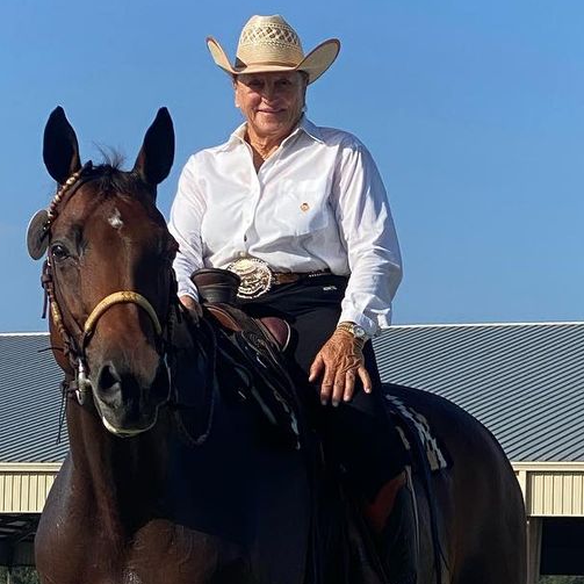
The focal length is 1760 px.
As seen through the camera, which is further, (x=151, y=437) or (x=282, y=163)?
(x=282, y=163)

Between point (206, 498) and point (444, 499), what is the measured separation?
1627mm

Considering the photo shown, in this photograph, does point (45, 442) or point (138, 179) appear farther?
point (45, 442)

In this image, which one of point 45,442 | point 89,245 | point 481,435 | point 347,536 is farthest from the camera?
point 45,442

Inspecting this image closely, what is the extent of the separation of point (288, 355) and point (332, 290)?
33 cm

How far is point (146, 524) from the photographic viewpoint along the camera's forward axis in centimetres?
507

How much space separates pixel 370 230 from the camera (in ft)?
20.0

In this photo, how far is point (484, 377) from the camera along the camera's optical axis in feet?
139

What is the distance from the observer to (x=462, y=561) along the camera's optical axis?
269 inches

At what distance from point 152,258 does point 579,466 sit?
29980 millimetres

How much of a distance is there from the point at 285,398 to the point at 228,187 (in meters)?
1.00

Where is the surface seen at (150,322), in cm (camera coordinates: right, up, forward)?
(-38, -8, 476)

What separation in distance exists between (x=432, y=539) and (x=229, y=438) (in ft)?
4.12

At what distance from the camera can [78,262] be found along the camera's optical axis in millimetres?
4905

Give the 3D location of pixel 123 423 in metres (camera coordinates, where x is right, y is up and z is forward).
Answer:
(-0.44, -0.34, 4.61)

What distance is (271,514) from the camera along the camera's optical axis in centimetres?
530

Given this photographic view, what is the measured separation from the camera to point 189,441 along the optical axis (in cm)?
519

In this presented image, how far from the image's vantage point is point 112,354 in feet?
15.2

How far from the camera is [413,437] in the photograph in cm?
634

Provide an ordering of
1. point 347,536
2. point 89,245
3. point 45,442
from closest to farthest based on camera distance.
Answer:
point 89,245
point 347,536
point 45,442

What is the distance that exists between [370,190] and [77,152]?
128cm

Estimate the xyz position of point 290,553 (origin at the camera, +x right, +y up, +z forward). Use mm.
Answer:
(-3, -791, 5310)
